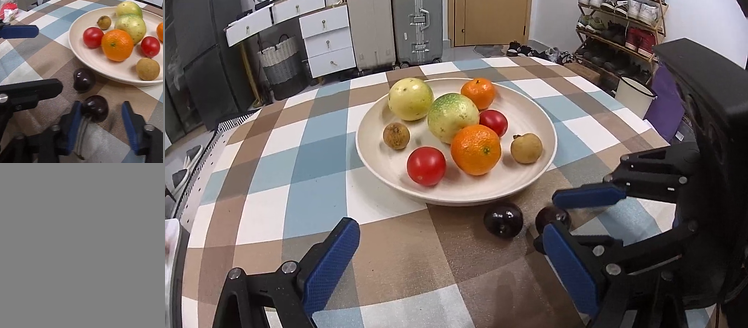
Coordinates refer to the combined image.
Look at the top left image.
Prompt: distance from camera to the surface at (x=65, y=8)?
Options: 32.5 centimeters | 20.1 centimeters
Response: 32.5 centimeters

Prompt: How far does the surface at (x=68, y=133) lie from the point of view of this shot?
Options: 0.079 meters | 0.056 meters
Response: 0.079 meters

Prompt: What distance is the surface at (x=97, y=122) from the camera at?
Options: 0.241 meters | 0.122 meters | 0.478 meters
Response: 0.122 meters

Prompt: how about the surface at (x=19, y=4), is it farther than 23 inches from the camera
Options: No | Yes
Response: Yes

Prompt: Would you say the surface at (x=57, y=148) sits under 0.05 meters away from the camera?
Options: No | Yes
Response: No

